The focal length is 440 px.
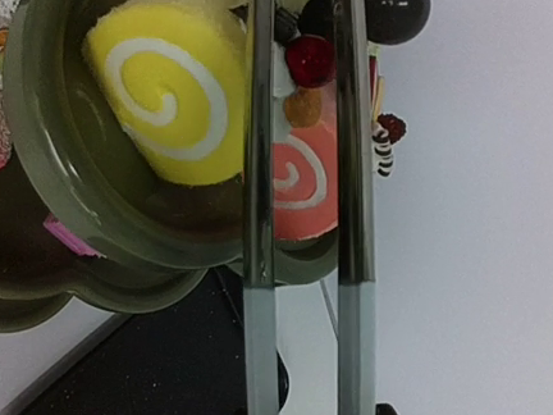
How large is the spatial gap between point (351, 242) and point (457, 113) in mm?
461

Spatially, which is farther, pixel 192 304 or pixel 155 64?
pixel 192 304

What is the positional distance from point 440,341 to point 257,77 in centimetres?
64.7

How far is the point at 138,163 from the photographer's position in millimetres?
127

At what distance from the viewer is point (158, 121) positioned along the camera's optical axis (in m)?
0.115

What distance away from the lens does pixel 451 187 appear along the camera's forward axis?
52.4 centimetres

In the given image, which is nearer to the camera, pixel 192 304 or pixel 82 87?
pixel 82 87

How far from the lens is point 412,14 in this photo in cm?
13.1

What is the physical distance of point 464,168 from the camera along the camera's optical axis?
50.4 centimetres

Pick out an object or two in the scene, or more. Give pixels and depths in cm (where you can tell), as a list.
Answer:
- pink roll cake [302, 181]
- yellow roll cake [167, 92]: 10.8 cm

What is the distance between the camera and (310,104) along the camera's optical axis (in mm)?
117

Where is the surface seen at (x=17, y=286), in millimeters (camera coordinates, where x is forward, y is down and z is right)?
(186, 38, -126)

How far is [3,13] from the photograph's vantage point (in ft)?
0.572

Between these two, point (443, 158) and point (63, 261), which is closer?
point (63, 261)

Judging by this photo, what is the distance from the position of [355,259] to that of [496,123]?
459mm

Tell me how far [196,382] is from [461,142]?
416 mm

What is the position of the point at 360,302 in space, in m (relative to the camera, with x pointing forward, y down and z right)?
(0.081, 0.018, 0.016)

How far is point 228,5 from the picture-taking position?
10.4 centimetres
